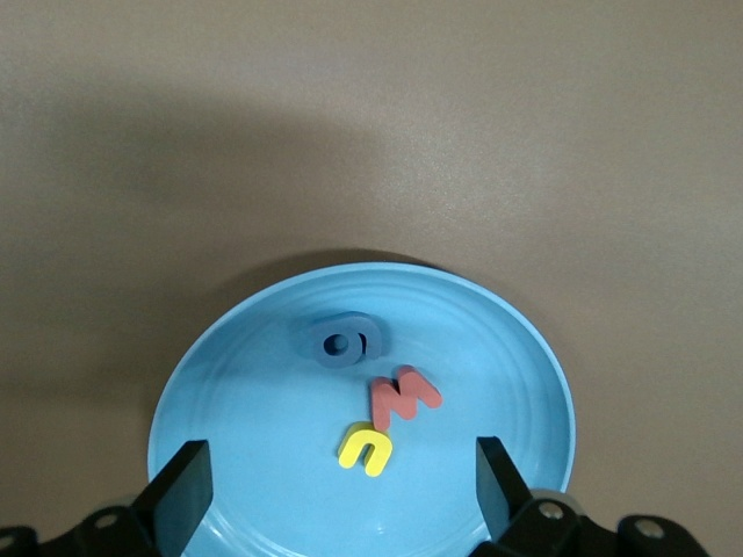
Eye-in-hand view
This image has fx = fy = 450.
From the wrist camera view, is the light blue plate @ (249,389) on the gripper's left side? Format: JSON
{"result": true}
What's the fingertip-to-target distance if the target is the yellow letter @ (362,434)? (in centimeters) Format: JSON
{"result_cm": 5.7}
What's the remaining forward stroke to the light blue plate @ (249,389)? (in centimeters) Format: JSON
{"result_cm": 4.7}
